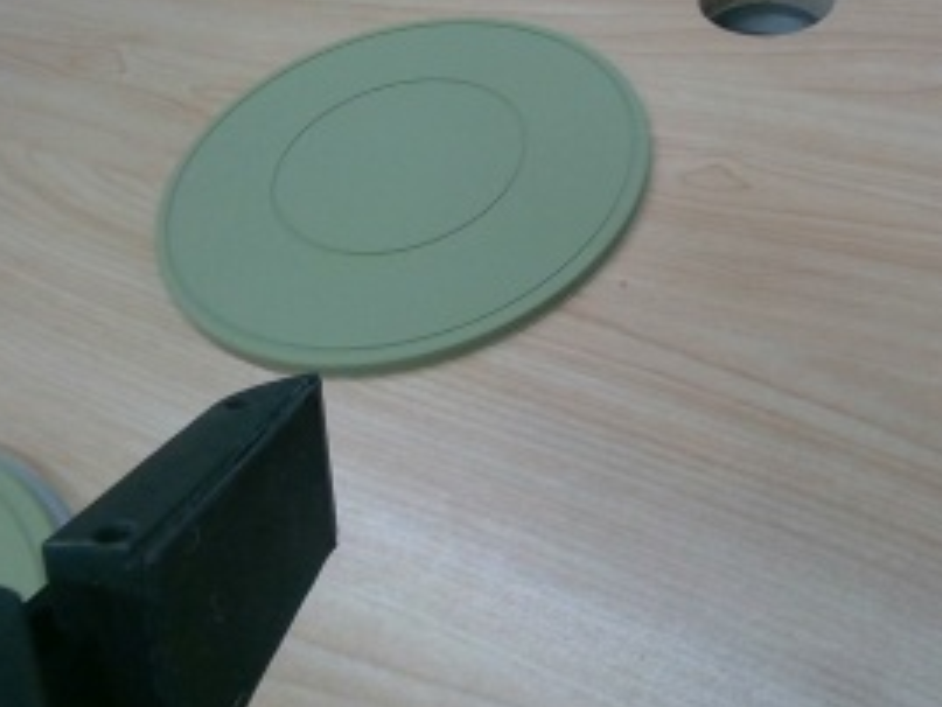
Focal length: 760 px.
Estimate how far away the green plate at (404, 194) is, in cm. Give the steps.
True size ≈ 15.8 cm
Opposite edges: (176, 296), (631, 94)
Size in pixels = √((631 - 176)² + (296 - 94)²) = 498 px
Distance = focal length · true size / size in pixels = 760 · 15.8 / 498 = 24.1 cm
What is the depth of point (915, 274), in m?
0.202
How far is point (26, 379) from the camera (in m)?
0.217
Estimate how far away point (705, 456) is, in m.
0.179
